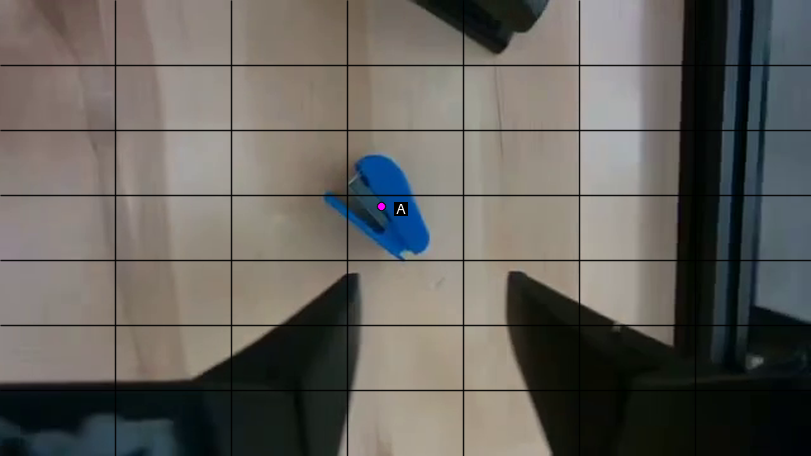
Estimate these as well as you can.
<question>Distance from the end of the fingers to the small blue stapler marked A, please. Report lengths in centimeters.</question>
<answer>4.9</answer>
